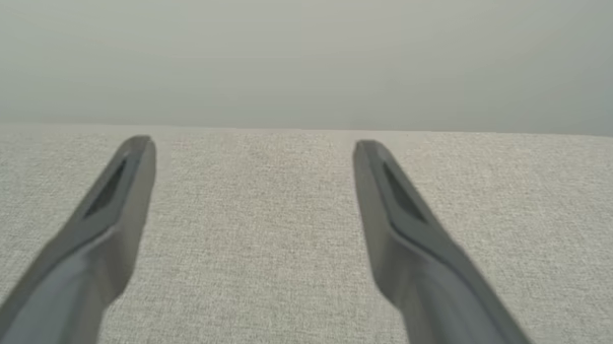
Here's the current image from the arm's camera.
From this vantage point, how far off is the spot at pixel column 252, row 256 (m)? 0.326
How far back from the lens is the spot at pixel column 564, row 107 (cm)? 67.4
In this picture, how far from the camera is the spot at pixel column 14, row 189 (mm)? 375
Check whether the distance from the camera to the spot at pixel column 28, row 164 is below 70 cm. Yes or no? yes
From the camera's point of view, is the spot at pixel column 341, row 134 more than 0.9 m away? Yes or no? no
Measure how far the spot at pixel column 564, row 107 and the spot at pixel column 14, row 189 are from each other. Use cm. 64.1
